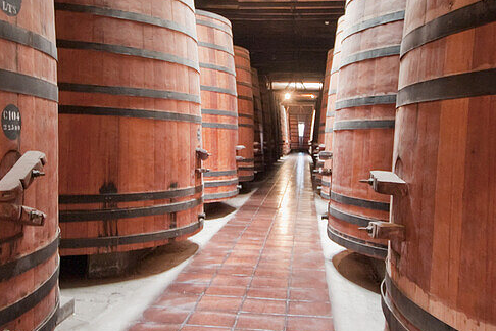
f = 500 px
[request] Under 25 ft from the camera, the black metal band on barrel near (128, 51)? (Y/N)
[reply] Y
[request] what is distance of the wooden stave near (367, 83) to the camera
Roughly is fine.
[reply] approx. 14 ft
[request] What is the distance between the wooden stave near (367, 83) and the wooden wine barrel near (125, 90), measured point to point? Roughly is fine.
[reply] approx. 7 ft
